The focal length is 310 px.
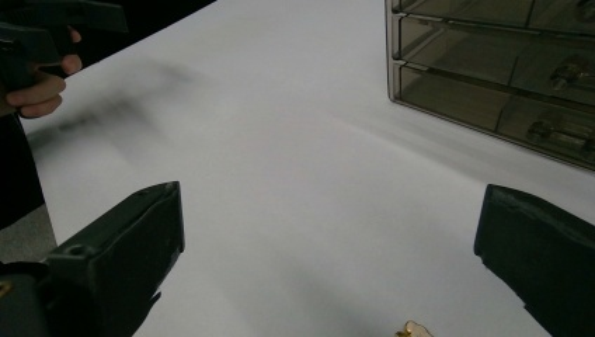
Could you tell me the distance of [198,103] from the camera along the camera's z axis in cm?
32.7

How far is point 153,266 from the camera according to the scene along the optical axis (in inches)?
2.72

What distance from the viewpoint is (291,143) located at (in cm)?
24.3

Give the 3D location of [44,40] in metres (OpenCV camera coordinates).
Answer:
(-0.186, -0.095, 0.223)

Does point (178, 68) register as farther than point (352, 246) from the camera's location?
Yes

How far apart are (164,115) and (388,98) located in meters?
0.230

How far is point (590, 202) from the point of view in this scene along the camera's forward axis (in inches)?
6.07

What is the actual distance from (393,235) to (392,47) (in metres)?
0.131

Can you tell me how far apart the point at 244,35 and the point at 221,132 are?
0.209 m

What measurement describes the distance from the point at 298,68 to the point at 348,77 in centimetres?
6.3

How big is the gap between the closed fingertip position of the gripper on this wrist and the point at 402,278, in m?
0.077

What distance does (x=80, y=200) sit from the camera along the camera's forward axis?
26.4cm

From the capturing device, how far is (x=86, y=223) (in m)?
0.240

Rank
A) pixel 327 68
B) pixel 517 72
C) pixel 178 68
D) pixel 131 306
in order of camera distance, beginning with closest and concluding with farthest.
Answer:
pixel 131 306 < pixel 517 72 < pixel 327 68 < pixel 178 68

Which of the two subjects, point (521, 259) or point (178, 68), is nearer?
point (521, 259)

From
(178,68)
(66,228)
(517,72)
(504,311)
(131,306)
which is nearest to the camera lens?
(131,306)

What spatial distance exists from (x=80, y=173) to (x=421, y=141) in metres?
0.307

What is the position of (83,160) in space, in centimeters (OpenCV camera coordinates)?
(-21.6, -0.8, 30.6)

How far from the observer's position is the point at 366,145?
0.726 ft

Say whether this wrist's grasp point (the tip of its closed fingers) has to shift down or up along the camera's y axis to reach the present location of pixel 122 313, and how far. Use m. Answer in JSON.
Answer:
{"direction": "down", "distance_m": 0.022}

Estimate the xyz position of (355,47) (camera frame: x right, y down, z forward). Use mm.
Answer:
(62, -128, 320)

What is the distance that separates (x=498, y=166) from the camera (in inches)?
7.14

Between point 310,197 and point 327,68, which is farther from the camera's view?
point 327,68

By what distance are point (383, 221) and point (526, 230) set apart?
0.109 metres

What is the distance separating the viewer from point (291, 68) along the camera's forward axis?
12.82 inches

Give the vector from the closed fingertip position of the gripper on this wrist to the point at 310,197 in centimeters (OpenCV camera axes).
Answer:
(0.0, 1.3, 9.1)

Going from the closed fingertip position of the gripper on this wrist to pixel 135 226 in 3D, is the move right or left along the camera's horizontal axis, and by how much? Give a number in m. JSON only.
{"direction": "left", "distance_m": 0.042}
